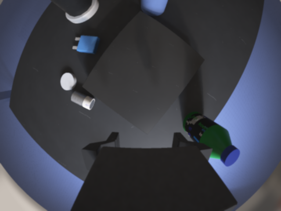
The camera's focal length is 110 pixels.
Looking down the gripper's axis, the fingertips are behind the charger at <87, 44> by ten centimetres.
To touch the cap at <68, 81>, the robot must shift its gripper eighteen centimetres left, eight centimetres up and ten centimetres forward.
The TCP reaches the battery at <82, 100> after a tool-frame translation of thirteen centimetres left, four centimetres up and nine centimetres forward.
